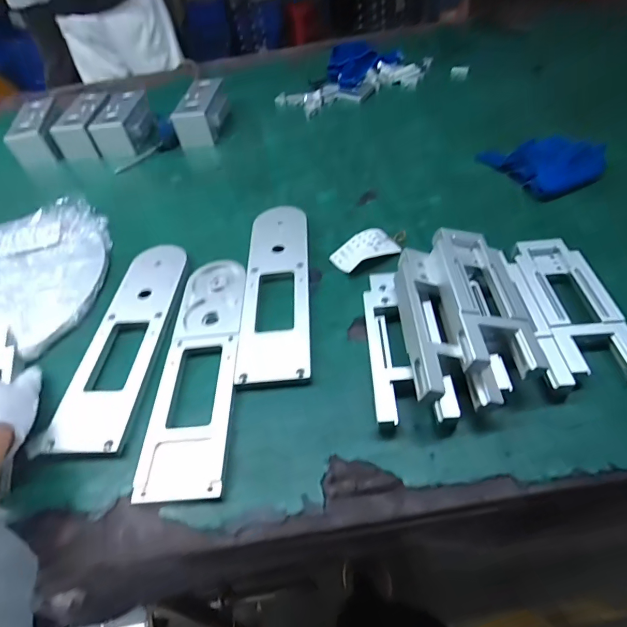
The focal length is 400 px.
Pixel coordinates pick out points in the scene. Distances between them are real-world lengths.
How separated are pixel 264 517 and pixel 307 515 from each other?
0.036 m

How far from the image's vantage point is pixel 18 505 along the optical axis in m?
0.369

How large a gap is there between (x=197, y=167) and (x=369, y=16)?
177.1 centimetres

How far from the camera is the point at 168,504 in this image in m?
0.355

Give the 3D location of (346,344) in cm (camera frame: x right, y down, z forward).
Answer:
(3.7, 3.5, 45.2)

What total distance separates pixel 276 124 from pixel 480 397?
658 millimetres

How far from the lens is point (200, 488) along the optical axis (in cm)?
35.2

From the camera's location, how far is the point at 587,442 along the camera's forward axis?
1.132 feet

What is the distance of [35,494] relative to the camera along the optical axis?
37.3 cm

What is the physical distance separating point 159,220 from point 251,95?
1.450ft

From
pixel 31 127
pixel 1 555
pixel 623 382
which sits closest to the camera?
pixel 1 555

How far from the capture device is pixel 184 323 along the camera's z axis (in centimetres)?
48.4

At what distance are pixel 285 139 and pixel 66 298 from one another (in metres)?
0.465

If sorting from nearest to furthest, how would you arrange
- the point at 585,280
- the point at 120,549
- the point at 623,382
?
the point at 120,549 → the point at 623,382 → the point at 585,280

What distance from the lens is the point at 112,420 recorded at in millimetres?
403

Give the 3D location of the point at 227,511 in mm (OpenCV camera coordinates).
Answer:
(-74, 170, 346)

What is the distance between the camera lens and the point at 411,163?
2.127 feet

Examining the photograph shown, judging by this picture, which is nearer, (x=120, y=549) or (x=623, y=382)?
(x=120, y=549)

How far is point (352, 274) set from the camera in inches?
20.17

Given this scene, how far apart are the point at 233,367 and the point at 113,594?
0.867ft

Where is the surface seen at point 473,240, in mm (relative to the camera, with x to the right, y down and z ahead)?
(183, -84, 463)

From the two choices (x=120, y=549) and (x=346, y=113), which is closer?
(x=120, y=549)

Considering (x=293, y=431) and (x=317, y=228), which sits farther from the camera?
(x=317, y=228)
